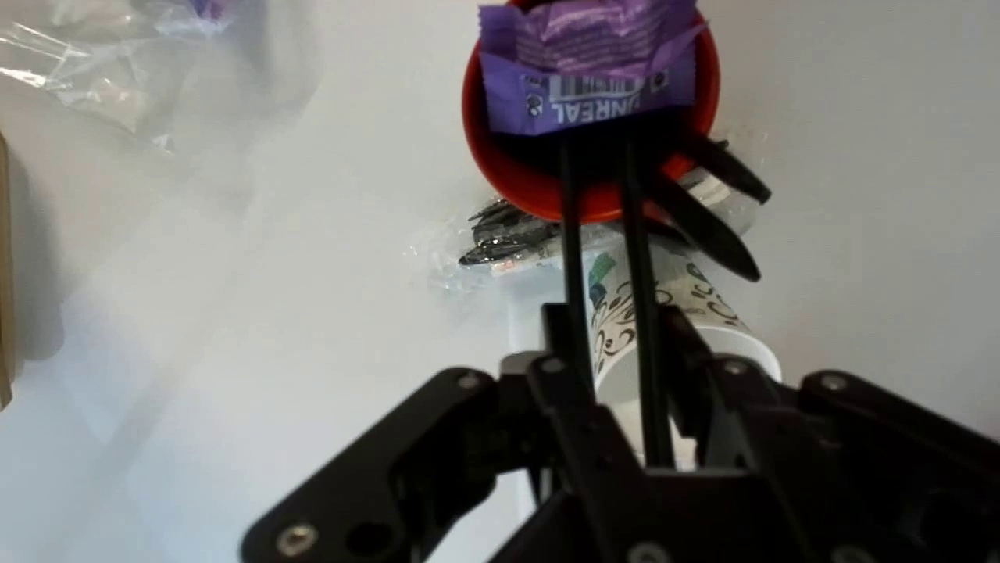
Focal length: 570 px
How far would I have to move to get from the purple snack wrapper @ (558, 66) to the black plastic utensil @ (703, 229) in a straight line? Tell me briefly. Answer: Around 7.2 cm.
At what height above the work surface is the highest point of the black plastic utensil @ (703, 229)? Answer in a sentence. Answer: It reaches 14.0 cm.
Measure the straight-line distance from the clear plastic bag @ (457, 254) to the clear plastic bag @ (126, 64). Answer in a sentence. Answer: I get 19.3 cm.
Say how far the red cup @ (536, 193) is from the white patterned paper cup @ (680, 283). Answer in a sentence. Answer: It comes to 10.6 cm.
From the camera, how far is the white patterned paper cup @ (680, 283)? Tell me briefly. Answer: About 28.4 cm from the camera.
